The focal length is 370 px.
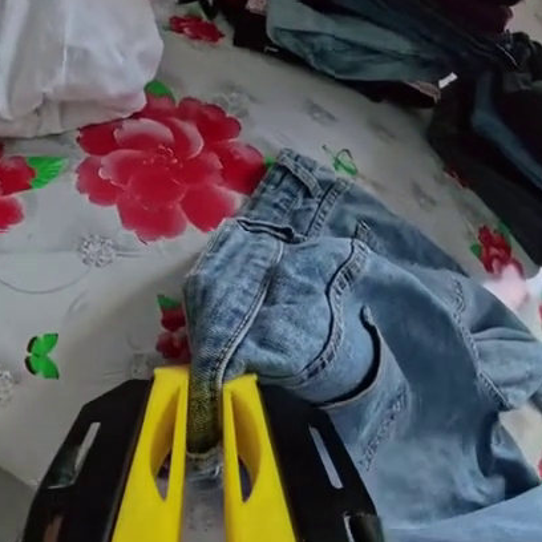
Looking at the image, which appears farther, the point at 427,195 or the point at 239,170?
the point at 427,195

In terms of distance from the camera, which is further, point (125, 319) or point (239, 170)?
point (239, 170)

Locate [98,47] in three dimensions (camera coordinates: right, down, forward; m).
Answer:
(-0.151, -0.224, 0.310)

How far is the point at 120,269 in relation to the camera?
1.080 ft

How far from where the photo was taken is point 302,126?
1.712 ft

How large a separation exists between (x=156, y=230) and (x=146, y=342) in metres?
0.12

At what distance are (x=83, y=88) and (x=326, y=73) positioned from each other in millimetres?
433

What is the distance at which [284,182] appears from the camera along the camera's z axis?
1.430 ft

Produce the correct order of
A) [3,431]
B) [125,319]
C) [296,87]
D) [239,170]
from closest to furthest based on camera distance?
[3,431], [125,319], [239,170], [296,87]

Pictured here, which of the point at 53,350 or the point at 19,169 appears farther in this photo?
the point at 19,169

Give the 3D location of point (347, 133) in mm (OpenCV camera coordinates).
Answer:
(118, -211, 563)

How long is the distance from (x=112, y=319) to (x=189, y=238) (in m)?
0.11

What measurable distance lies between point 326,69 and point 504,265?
44.8cm

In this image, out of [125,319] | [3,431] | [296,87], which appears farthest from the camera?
[296,87]

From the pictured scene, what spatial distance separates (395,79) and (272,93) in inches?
9.42

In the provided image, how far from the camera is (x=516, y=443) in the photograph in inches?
17.48

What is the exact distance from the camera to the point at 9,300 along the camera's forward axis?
0.27 m

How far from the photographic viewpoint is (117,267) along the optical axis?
0.33m

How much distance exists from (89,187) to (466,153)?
0.63m

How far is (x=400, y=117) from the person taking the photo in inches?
26.21

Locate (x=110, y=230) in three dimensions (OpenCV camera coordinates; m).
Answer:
(-0.151, -0.044, 0.342)

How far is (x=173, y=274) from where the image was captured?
347 millimetres

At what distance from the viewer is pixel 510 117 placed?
0.53 meters
